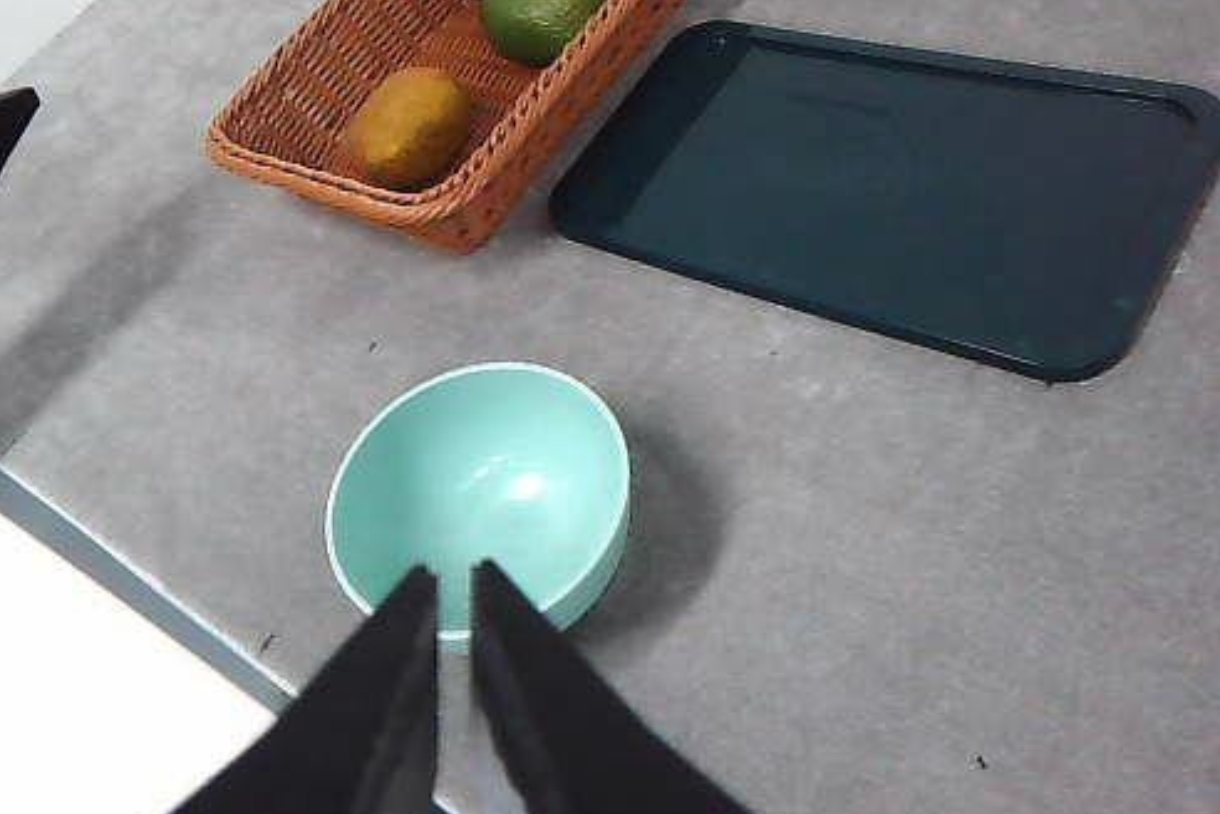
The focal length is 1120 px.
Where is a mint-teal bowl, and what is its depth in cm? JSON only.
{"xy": [497, 460], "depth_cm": 47.2}
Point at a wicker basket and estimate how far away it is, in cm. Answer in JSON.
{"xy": [397, 13], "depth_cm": 68.3}
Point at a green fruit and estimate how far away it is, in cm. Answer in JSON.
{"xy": [541, 1], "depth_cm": 59.9}
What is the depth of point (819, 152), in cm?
53.6
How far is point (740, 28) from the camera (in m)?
0.61
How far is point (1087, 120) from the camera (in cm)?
49.3
